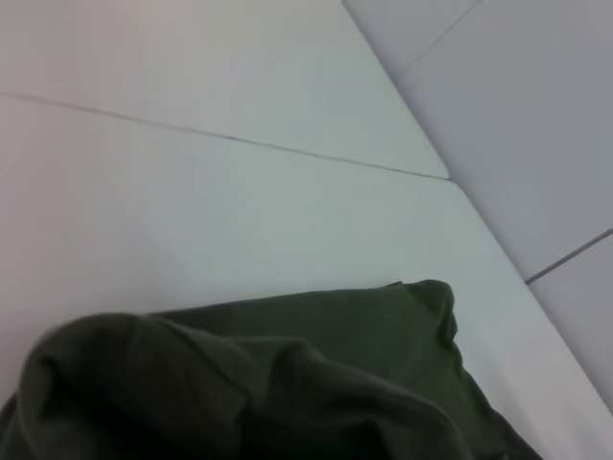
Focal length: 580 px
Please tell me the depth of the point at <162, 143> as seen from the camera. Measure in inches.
approx. 17.4 inches
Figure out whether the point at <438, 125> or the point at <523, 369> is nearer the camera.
the point at <523, 369>
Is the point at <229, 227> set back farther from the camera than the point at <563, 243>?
no
